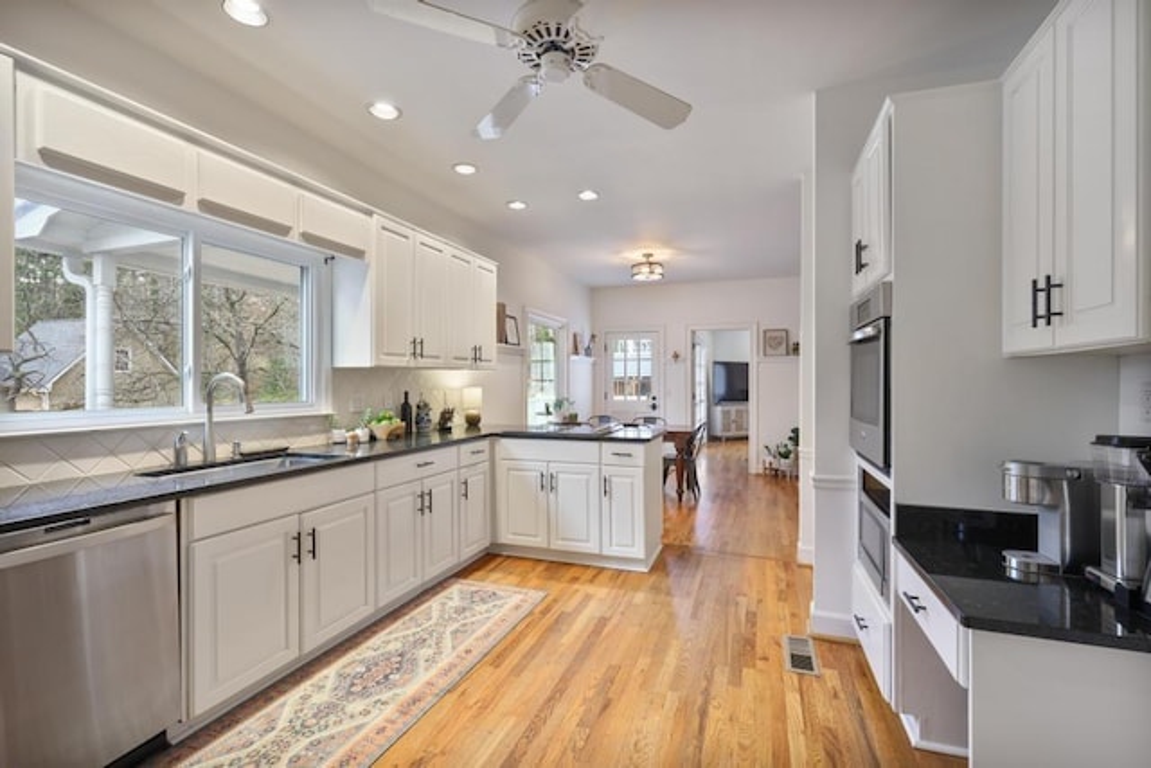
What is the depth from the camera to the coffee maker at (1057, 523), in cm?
141.2
